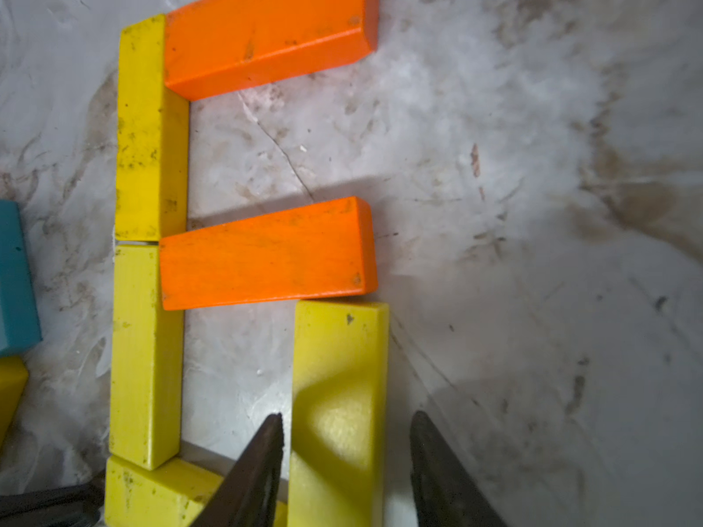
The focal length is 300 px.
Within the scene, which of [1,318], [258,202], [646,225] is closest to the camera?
[646,225]

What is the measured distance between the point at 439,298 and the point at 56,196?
0.23 m

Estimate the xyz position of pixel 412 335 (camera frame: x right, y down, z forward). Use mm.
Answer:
(20, 22, 98)

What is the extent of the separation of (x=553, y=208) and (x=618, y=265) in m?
0.02

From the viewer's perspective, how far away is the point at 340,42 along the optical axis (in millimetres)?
96

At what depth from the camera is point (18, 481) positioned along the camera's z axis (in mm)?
188

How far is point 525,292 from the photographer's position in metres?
0.09

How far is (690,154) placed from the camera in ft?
0.24

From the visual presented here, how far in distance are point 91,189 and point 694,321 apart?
251 mm

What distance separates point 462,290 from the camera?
93 millimetres

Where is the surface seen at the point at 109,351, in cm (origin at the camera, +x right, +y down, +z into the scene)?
(-12.9, 4.4, 15.5)

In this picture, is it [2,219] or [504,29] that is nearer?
[504,29]

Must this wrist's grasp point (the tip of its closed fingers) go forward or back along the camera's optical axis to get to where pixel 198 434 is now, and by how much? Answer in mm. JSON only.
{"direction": "forward", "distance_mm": 36}

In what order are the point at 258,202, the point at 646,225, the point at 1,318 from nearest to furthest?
the point at 646,225 < the point at 258,202 < the point at 1,318

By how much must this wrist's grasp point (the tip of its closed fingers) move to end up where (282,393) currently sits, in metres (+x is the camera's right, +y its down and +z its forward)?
(-0.026, -0.002, 0.020)

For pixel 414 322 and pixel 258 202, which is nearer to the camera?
pixel 414 322

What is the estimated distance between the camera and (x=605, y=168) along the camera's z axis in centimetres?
8.0

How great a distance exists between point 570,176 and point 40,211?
27.3 cm

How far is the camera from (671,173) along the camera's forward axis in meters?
0.07

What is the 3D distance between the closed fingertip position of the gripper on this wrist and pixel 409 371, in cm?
2.6

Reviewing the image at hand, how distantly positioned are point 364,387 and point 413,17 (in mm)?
113

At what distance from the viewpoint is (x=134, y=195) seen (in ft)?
0.42

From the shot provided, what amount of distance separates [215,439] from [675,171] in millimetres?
177

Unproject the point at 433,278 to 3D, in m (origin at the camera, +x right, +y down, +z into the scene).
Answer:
(0.026, 0.004, 0.096)

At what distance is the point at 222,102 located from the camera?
128mm

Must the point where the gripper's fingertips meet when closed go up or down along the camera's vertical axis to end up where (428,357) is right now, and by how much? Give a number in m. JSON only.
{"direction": "up", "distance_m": 0.022}
